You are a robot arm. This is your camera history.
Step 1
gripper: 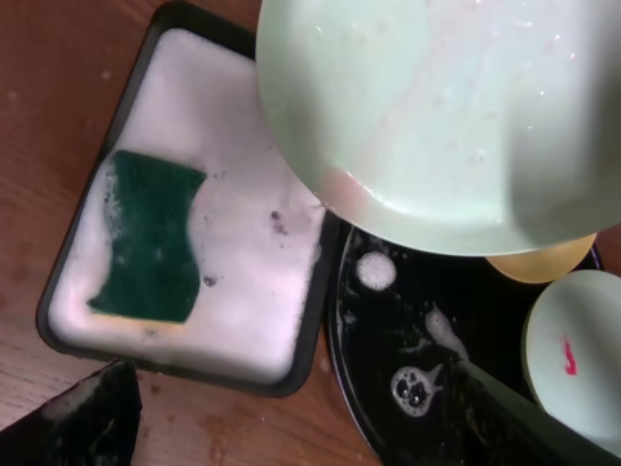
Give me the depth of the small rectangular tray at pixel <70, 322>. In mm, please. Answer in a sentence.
I'd say 270 millimetres.

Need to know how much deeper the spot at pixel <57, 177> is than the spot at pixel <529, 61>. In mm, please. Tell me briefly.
Around 128 millimetres, I think.

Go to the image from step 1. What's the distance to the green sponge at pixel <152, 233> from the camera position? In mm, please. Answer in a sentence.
The green sponge at pixel <152, 233> sits about 292 millimetres away.

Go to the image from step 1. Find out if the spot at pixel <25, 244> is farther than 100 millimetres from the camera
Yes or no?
Yes

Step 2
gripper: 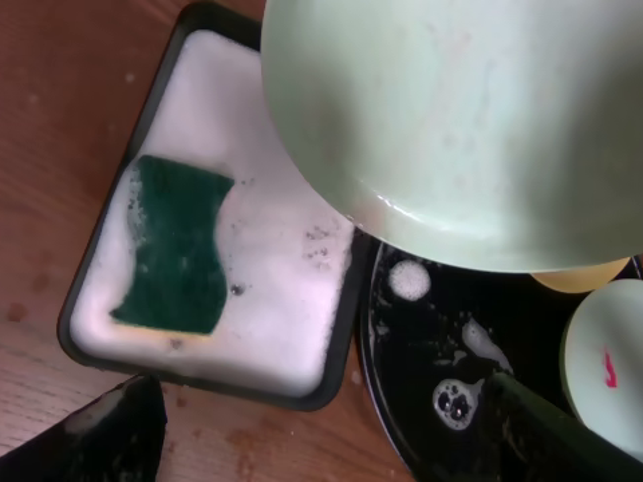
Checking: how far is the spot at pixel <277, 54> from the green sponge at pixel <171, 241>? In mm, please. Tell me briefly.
roughly 163 millimetres

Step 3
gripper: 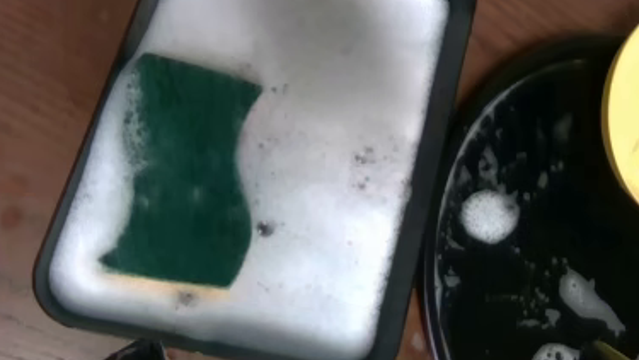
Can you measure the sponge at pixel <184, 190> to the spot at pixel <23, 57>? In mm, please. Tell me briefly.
Around 116 millimetres.

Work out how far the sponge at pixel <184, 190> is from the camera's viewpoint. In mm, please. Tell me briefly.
295 millimetres, roughly.

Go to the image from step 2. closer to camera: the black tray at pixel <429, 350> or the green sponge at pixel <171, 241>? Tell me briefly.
The green sponge.

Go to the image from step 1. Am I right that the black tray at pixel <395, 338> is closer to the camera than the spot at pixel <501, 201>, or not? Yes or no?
No

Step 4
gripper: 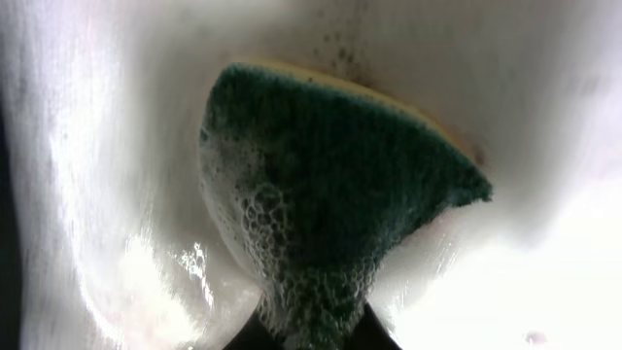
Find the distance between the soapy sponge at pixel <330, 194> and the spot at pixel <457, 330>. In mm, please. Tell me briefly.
approx 72 millimetres

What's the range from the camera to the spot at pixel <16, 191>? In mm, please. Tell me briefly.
83 millimetres, roughly.

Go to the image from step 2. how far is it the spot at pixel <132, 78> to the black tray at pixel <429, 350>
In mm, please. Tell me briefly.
Estimated: 330 millimetres.

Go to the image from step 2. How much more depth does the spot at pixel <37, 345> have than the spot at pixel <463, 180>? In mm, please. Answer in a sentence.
It's 90 millimetres farther away.

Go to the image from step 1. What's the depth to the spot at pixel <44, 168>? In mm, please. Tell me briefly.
Roughly 297 millimetres.

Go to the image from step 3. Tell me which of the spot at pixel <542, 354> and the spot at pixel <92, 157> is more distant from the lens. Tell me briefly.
The spot at pixel <542, 354>, by depth.

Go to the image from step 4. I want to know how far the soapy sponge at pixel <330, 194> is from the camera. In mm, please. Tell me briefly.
Close to 74 millimetres.

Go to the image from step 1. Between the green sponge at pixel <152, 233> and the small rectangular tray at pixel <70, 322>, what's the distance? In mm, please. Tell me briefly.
Somewhere around 79 millimetres.

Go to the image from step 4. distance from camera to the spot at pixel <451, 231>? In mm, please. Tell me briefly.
Looks like 95 millimetres.

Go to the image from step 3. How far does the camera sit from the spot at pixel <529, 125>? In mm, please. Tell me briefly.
Somewhere near 388 millimetres.

